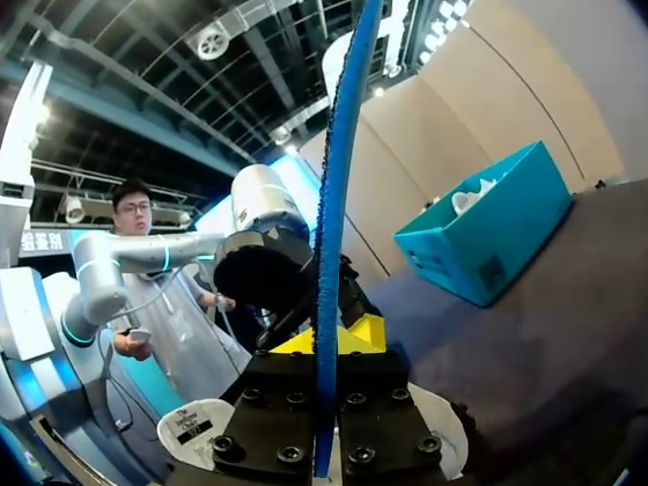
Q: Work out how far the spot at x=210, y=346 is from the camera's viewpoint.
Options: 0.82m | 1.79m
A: 0.82m
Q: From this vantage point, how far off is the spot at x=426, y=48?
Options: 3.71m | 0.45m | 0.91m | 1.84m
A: 3.71m
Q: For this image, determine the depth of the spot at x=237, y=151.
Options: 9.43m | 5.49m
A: 5.49m
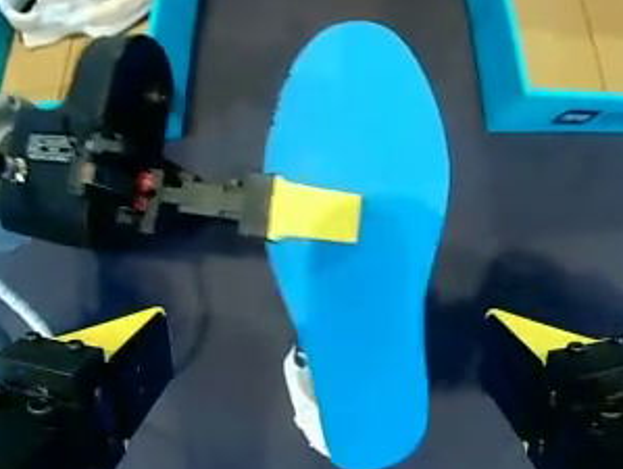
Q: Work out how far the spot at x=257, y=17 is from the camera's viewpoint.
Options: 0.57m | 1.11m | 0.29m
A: 0.57m
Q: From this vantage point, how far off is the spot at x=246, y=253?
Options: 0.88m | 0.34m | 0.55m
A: 0.55m
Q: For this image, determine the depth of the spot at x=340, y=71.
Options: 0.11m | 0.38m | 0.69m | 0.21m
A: 0.21m
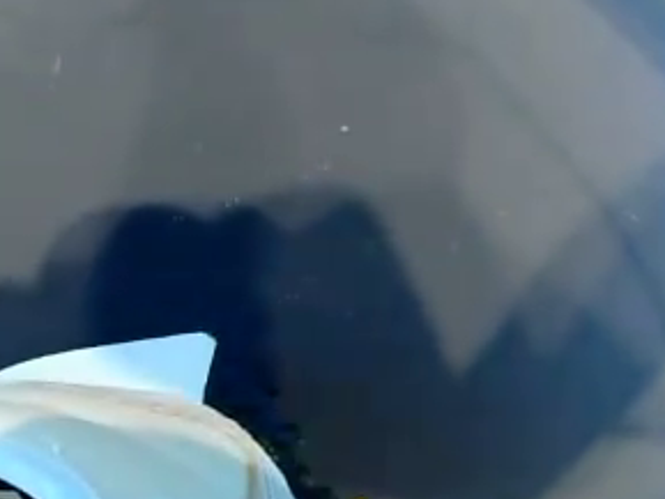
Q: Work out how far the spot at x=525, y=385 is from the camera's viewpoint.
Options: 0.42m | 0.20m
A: 0.20m
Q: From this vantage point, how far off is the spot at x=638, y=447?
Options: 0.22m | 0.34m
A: 0.22m
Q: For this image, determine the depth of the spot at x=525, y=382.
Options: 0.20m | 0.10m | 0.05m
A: 0.20m
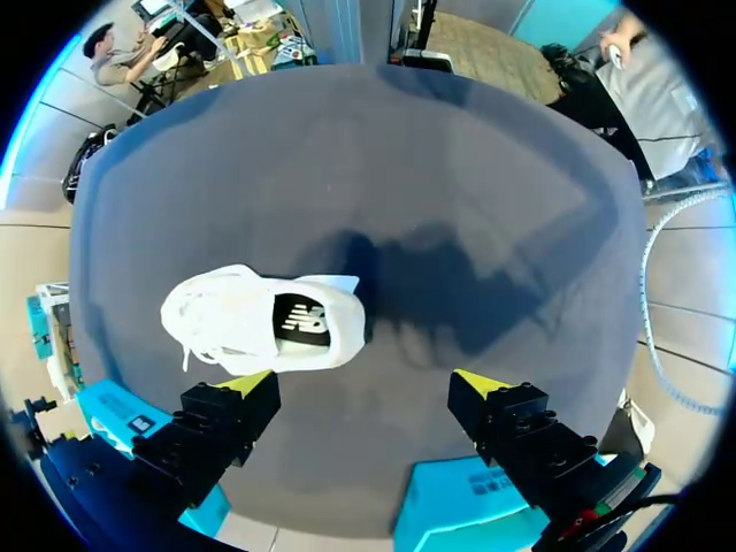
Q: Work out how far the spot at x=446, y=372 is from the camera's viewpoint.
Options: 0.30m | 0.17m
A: 0.30m
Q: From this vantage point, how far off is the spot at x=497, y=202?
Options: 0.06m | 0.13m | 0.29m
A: 0.29m
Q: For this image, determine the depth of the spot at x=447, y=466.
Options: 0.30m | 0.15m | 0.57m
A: 0.30m
